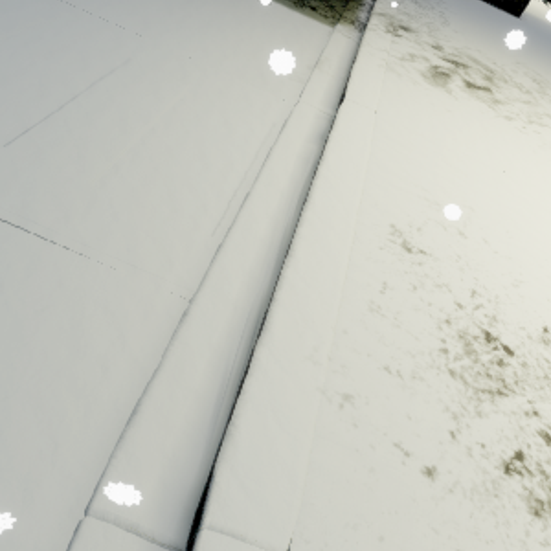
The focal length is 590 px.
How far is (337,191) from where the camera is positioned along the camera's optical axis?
13.5 ft

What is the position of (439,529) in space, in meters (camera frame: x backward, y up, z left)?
(-2.51, -1.04, -0.70)

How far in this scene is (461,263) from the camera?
409cm

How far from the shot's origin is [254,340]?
125 inches

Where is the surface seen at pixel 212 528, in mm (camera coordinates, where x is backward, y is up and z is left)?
(-2214, -889, 215)

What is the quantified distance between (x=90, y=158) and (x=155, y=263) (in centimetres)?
101

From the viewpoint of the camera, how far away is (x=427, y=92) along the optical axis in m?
6.52

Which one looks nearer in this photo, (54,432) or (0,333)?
(54,432)

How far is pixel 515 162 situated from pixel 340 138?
2.24 m

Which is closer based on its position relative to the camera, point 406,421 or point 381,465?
point 381,465

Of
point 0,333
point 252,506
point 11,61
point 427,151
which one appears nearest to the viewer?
point 252,506

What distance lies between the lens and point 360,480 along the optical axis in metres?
2.56

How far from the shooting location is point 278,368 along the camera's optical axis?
9.17 feet

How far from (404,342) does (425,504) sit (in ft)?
3.05

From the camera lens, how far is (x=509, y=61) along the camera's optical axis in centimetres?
915

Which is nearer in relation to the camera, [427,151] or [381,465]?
[381,465]

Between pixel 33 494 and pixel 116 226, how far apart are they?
5.36 ft

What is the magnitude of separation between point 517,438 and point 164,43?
4671 millimetres

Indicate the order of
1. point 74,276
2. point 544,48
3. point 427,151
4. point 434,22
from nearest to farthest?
point 74,276 < point 427,151 < point 434,22 < point 544,48

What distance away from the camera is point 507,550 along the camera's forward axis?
2.55 m

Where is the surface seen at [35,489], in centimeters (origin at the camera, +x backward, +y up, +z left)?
(-239, -80, 90)

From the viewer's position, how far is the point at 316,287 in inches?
130

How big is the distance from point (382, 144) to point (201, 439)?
3319mm
